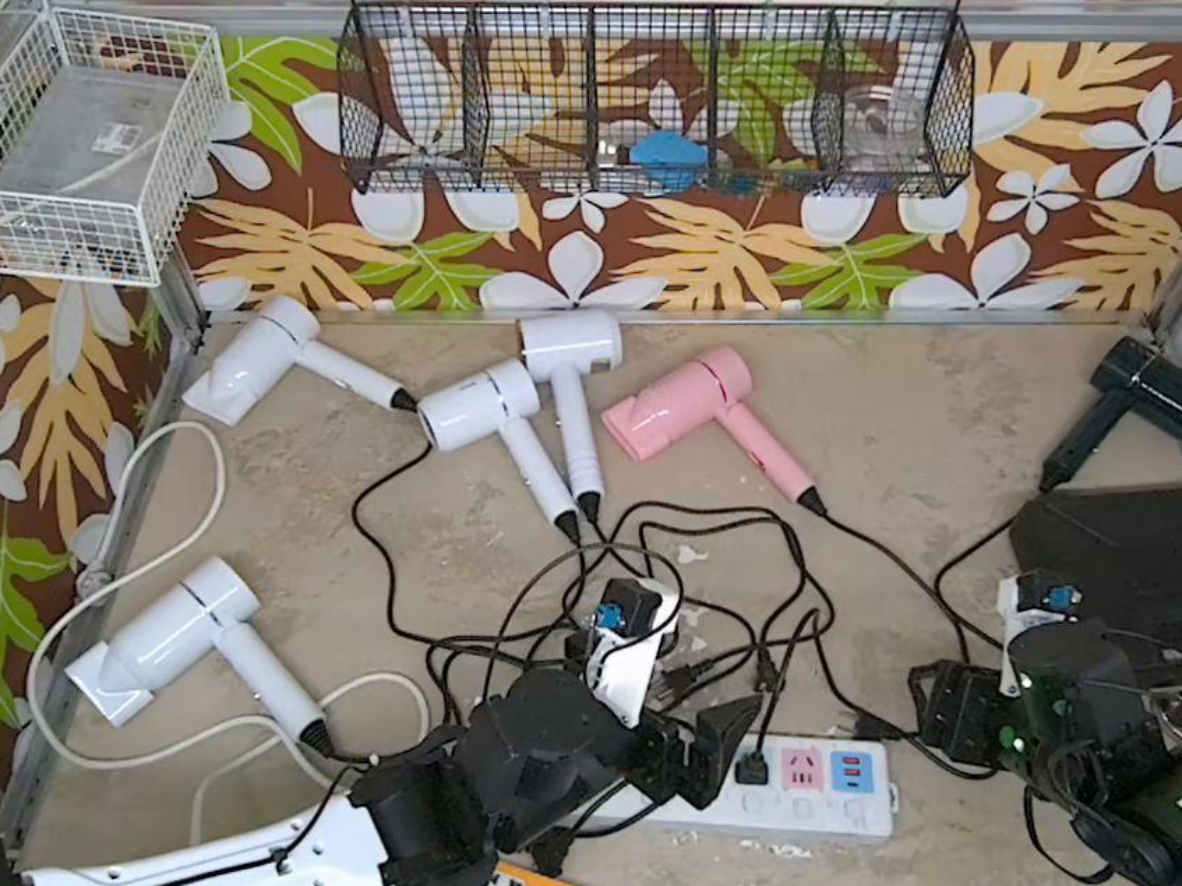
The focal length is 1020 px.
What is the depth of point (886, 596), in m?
0.995
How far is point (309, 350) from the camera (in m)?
1.148
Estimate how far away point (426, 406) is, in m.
1.085
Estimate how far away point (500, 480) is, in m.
1.075
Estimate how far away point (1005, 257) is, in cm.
121.0
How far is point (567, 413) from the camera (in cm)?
110.2
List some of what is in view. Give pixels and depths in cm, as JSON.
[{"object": "black hair dryer", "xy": [1135, 373], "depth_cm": 111.0}, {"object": "blue object in basket", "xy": [676, 161], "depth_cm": 95.7}, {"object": "black wire basket", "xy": [688, 83], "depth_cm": 98.8}, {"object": "pink hair dryer", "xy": [706, 391], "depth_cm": 109.4}, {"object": "black plastic tool case", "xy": [1179, 585], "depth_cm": 94.2}]
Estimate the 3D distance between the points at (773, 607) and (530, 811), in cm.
42.3
